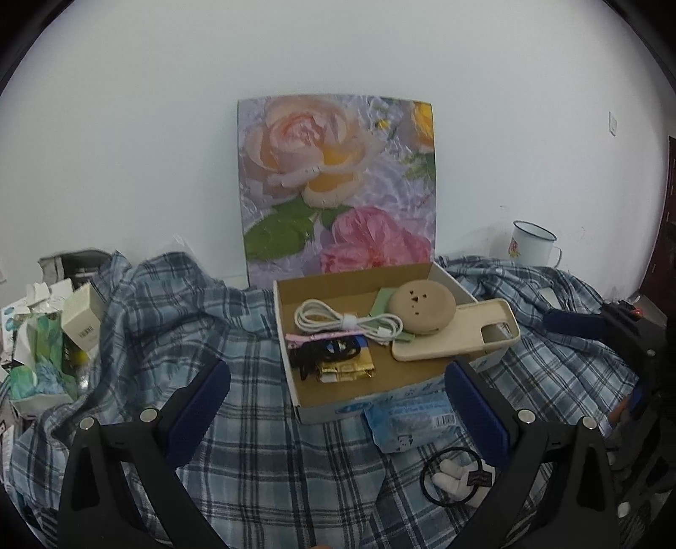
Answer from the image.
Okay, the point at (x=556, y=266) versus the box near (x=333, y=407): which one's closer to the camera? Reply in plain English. I'd say the box near (x=333, y=407).
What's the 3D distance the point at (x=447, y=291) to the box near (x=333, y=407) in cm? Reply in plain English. They're about 19.4 cm apart.
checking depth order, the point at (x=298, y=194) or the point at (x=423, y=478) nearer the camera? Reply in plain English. The point at (x=423, y=478), I think.
